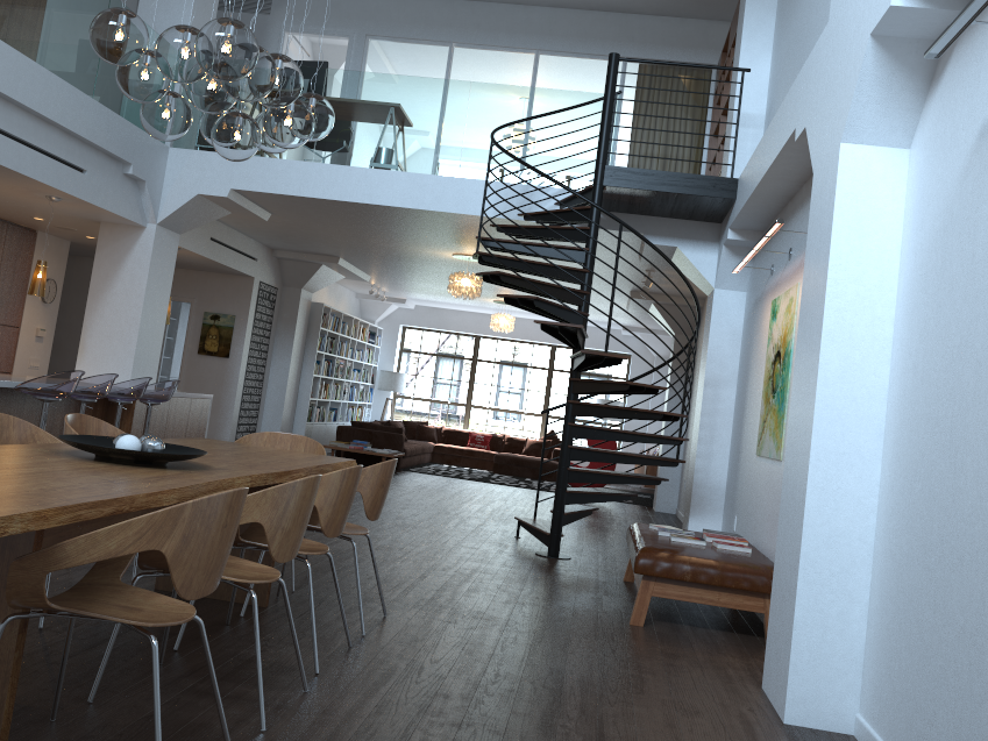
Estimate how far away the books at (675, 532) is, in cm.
706.8
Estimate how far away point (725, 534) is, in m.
7.353
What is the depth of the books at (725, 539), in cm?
706.3
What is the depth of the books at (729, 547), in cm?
673.5
